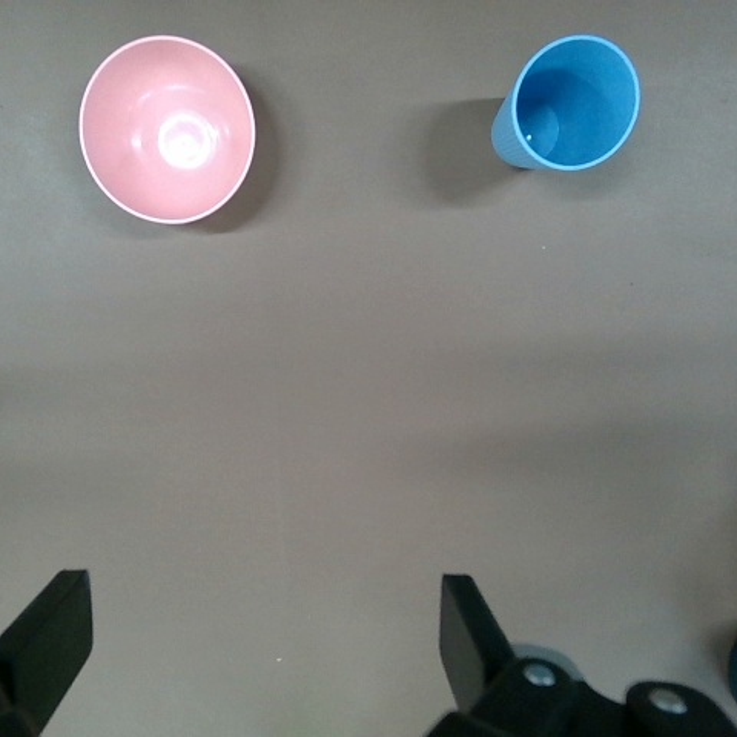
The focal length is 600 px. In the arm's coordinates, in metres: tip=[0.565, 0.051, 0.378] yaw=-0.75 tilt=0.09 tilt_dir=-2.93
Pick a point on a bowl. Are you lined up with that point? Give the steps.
Bowl: pixel (165, 115)
Spot straight below the gripper: (315, 357)
Error right in the image: about -0.123 m
Error up in the image: about 0.208 m
Image right, in the arm's axes = (cos(yaw), sin(yaw)) = (cos(-0.75), sin(-0.75)) = (0.732, -0.682)
Image up, in the arm's axes = (-sin(yaw), cos(yaw)) = (0.682, 0.732)
Move = error right * image right + error up * image up = -0.123 * (0.732, -0.682) + 0.208 * (0.682, 0.732) = (0.052, 0.236) m
Target = tip + move = (0.565, 0.051) + (0.052, 0.236) = (0.617, 0.287) m
Length of the move = sqrt(0.052^2 + 0.236^2) = 0.242 m
Lined up (within 0.02 m)? 0.242 >= 0.02, so no
